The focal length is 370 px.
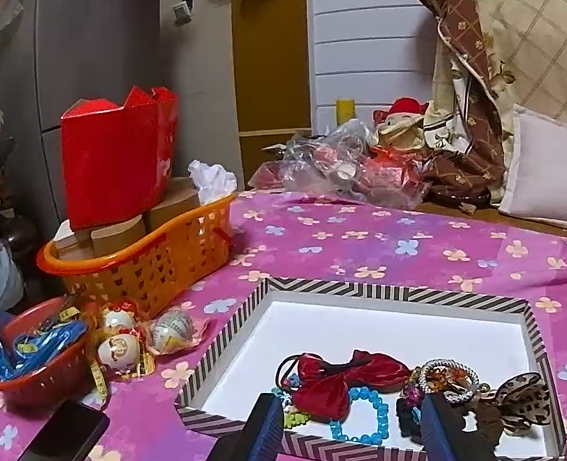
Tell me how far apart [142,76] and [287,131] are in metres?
0.607

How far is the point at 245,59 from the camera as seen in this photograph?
139.7 cm

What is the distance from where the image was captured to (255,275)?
57.8 cm

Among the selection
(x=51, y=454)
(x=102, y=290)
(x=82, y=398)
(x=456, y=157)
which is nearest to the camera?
(x=51, y=454)

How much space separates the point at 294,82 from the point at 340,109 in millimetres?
232

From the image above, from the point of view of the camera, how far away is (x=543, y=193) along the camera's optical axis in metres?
0.780

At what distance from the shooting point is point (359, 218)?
77.6cm

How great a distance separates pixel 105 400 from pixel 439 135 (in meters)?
1.009

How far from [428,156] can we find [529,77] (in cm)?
41.1

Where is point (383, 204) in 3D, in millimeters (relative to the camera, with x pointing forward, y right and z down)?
(905, 246, -67)

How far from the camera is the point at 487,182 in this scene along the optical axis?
0.854 meters

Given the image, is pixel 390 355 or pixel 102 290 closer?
pixel 390 355

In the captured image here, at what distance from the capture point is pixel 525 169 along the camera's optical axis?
84.5 cm

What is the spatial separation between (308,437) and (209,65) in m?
1.584

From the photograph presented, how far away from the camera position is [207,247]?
0.583 metres

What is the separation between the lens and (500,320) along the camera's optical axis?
14.66 inches

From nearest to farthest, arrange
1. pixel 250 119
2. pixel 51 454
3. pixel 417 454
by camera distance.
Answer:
pixel 417 454
pixel 51 454
pixel 250 119

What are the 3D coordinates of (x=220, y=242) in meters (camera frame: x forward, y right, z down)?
(0.600, -0.103, 0.016)

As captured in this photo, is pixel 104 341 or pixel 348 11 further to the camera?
pixel 348 11

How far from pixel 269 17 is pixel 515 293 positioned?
1.300 m

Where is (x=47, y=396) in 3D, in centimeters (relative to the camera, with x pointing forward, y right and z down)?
(32.8, -27.5, 16.2)

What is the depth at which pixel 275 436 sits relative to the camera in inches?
3.83

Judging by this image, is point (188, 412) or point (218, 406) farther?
point (218, 406)
